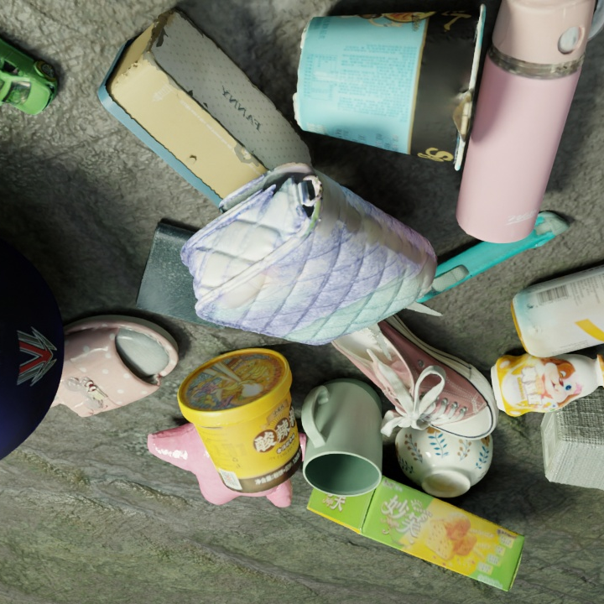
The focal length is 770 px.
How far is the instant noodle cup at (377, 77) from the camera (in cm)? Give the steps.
Opposite edges: (297, 84), (476, 84)
True span ≈ 12.6 cm
Apparent span = 476 − 297 = 179 px
Distance from the camera = focal length × true span / apparent span = 770 × 12.6 / 179 = 54.2 cm
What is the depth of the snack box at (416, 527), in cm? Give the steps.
Opposite edges: (312, 489), (516, 571)
True span ≈ 26.2 cm
Apparent span = √((516 − 312)² + (571 − 489)²) = 220 px
Distance from the camera = focal length × true span / apparent span = 770 × 26.2 / 220 = 91.7 cm
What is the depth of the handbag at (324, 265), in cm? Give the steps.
Opposite edges: (180, 254), (436, 255)
True span ≈ 19.6 cm
Apparent span = √((436 − 180)² + (255 − 254)²) = 256 px
Distance from the camera = focal length × true span / apparent span = 770 × 19.6 / 256 = 59.0 cm
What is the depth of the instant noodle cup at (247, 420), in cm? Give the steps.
Opposite edges: (242, 348), (241, 493)
True span ≈ 15.1 cm
Apparent span = √((242 − 241)² + (493 − 348)²) = 145 px
Distance from the camera = focal length × true span / apparent span = 770 × 15.1 / 145 = 80.2 cm
